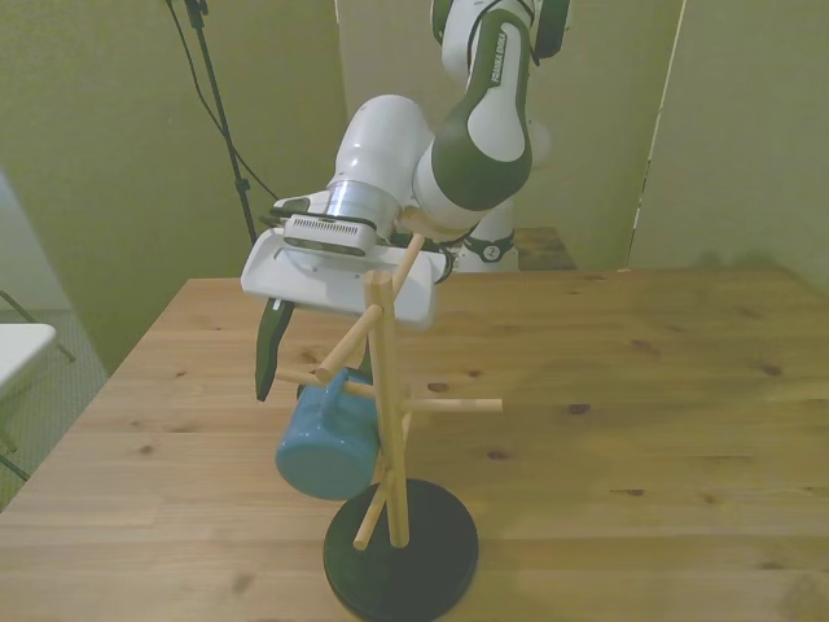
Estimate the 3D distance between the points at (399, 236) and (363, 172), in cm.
7.3
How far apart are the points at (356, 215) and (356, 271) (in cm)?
5.4
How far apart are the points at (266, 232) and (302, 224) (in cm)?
4.0
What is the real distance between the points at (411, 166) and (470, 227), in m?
0.09
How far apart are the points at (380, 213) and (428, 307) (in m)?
0.11
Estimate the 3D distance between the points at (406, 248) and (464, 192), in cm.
10.9
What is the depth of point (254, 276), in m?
0.51
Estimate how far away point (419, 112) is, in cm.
56.9
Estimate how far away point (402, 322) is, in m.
0.50
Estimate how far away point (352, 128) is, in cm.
54.1
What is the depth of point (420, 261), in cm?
49.4
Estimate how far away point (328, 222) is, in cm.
51.0
